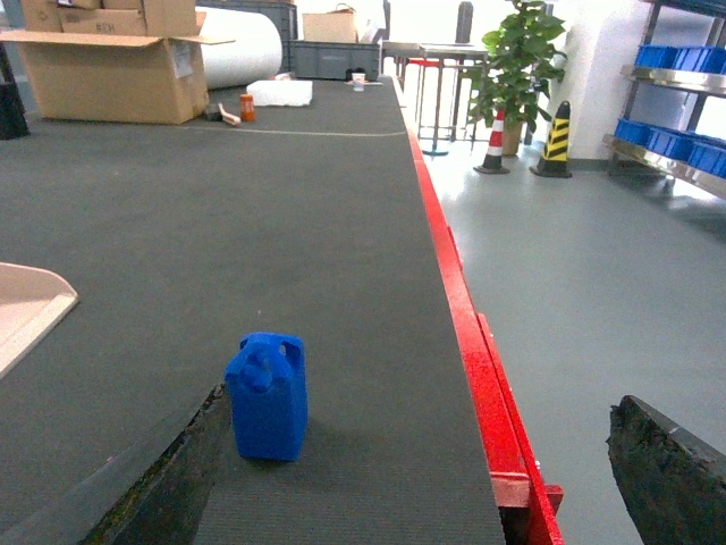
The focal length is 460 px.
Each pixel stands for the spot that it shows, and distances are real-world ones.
How far apart, point to point, are point (393, 368) and point (298, 380)?
About 13.5 cm

Camera distance of point (464, 446)?
About 35.4 cm

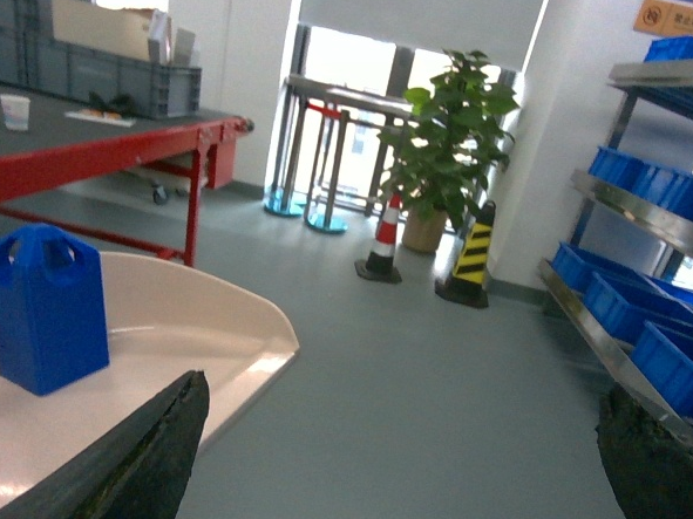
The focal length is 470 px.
How far apart, point to point, are point (677, 514) and point (611, 320)?
About 221.1 cm

Camera distance of point (150, 308)?
About 35.1 cm

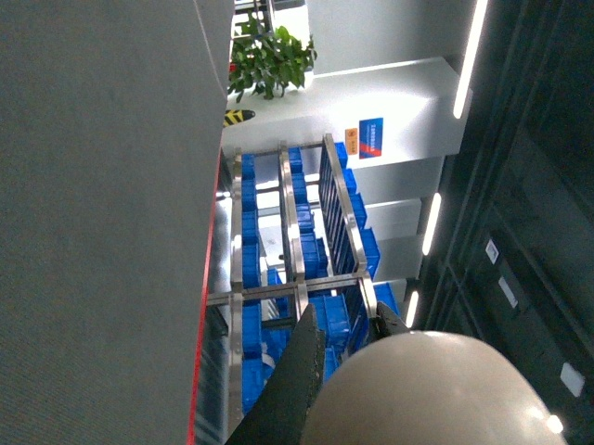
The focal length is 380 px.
How far apart, point to point, are point (278, 396) and point (34, 142)?
About 33.6 cm

Camera distance of point (28, 56)?
About 31.7 cm

